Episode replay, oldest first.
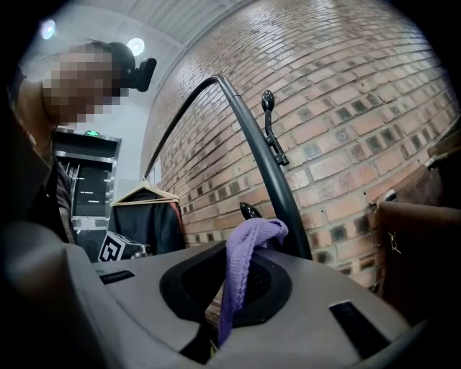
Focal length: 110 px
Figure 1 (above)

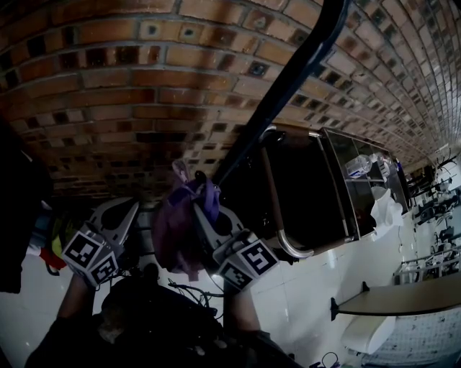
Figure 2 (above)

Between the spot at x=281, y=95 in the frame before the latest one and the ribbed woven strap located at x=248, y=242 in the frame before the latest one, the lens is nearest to the ribbed woven strap located at x=248, y=242 in the frame before the latest one.
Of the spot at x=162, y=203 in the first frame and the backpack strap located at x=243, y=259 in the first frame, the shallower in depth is the backpack strap located at x=243, y=259 in the first frame.
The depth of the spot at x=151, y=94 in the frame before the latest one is 275.8 cm.
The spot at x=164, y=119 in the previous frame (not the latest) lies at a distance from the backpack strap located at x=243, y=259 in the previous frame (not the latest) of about 167.7 cm.
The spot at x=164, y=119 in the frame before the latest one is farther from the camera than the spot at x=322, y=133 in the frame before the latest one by 93.0 cm.
